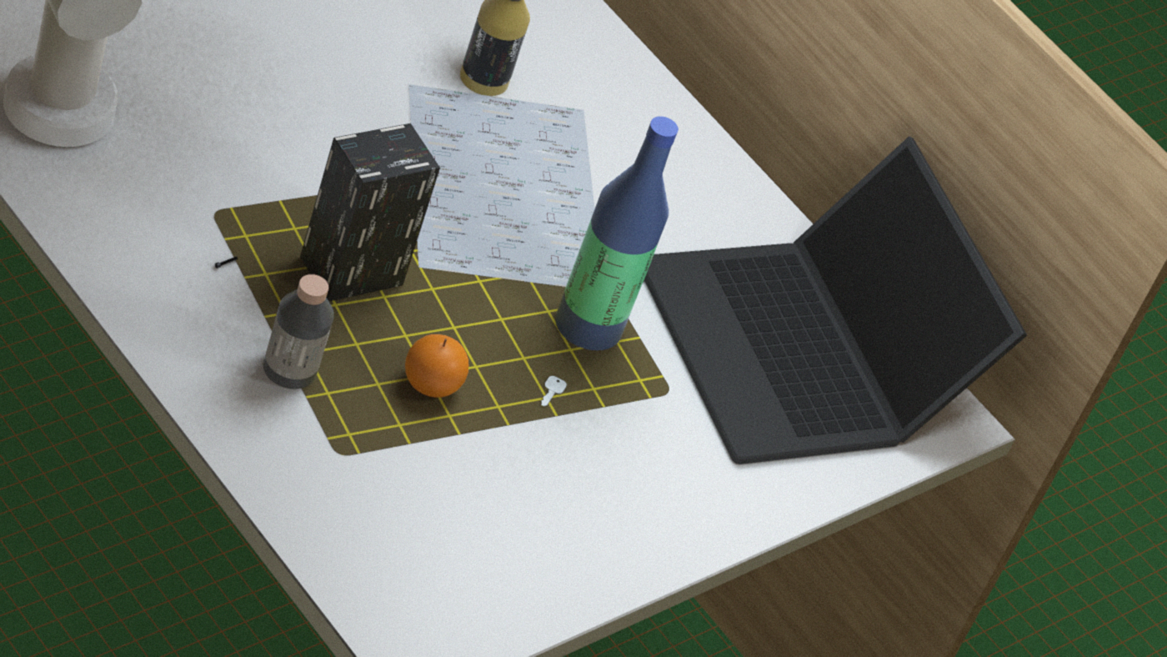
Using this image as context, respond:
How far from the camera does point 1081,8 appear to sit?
5.409m

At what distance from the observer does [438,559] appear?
318.9 centimetres

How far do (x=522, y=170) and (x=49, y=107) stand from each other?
54.3 cm

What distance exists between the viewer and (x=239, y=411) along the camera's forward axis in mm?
3256

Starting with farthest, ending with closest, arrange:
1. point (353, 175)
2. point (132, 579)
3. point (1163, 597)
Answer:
point (1163, 597)
point (132, 579)
point (353, 175)

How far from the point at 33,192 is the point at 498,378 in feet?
1.756

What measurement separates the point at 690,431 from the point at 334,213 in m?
0.447

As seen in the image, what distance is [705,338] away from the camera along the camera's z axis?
3.493 meters

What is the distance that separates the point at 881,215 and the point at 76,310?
0.905 meters

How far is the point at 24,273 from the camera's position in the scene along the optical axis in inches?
171.14

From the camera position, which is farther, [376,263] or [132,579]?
[132,579]

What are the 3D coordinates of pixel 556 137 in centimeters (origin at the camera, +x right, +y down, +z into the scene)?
(-3.1, -22.0, 367.4)

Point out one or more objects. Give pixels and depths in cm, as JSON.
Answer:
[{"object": "box", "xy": [369, 210], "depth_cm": 331.2}]

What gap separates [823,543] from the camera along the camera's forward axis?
4.004m

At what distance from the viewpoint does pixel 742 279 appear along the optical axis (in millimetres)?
3572

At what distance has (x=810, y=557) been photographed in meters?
4.034

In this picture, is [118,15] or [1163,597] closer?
[118,15]

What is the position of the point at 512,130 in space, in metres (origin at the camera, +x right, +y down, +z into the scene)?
(-0.082, -0.228, 3.663)
